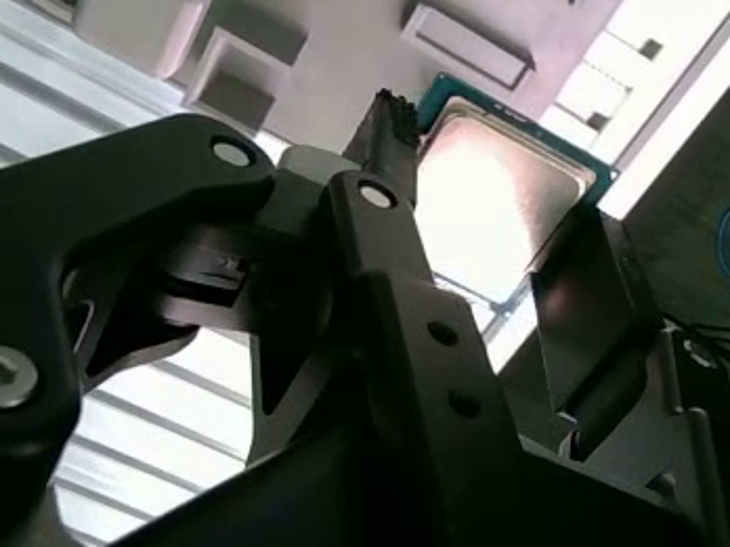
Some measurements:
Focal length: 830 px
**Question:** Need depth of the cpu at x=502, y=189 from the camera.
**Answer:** About 158 mm from the camera.

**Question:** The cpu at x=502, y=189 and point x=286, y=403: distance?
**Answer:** About 71 mm.

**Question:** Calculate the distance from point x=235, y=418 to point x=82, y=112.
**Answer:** I get 194 mm.

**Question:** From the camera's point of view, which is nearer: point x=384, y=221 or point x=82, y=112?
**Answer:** point x=384, y=221

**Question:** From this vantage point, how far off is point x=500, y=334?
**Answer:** The camera is 436 mm from point x=500, y=334.

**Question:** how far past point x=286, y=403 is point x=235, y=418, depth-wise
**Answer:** Roughly 384 mm.

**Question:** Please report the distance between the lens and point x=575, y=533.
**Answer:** Depth: 82 mm.

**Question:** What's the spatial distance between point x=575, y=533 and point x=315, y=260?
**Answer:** I get 49 mm.

